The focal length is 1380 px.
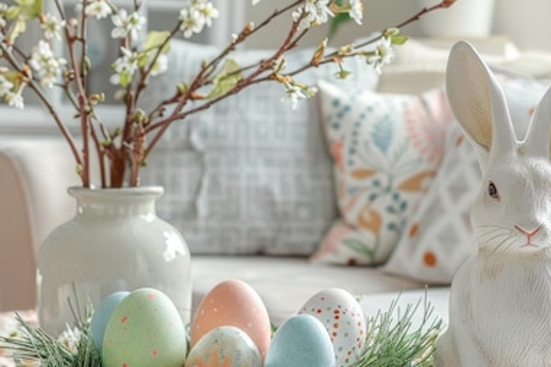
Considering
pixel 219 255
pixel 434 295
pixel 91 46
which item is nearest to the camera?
pixel 434 295

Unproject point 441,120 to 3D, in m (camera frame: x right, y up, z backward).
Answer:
(0.33, 0.12, -2.72)

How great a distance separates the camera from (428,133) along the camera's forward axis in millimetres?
2703

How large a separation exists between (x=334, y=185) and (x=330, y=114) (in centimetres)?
15

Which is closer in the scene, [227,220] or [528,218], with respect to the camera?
[528,218]

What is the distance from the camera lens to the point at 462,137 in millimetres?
2574

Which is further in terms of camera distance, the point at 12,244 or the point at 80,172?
the point at 12,244

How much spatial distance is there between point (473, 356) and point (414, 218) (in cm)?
147

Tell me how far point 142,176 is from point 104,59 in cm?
101

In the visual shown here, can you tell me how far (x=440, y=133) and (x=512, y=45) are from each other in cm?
116

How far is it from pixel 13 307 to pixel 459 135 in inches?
36.6

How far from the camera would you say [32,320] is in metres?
2.10

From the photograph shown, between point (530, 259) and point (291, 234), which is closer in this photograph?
point (530, 259)

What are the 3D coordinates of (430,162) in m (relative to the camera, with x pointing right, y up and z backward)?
(0.30, 0.04, -2.68)

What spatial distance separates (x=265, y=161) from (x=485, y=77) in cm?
166

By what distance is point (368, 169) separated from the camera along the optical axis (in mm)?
2726

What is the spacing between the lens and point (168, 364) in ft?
3.80

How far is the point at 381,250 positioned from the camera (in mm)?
2685

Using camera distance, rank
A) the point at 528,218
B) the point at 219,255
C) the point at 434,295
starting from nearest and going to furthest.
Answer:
the point at 528,218
the point at 434,295
the point at 219,255

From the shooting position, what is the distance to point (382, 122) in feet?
8.98

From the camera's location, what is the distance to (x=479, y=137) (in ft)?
3.85

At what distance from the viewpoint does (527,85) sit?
2.62m

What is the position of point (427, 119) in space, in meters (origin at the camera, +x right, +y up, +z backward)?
(0.30, 0.13, -2.73)
